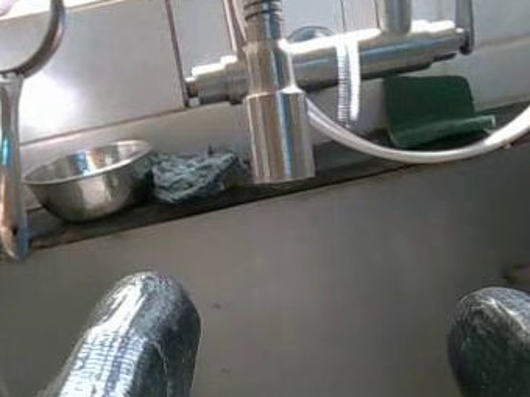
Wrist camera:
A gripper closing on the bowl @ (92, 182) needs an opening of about 7.5 cm.
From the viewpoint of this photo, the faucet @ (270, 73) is 22.7 cm away.
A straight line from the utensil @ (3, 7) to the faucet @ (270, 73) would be 26.6 cm long.
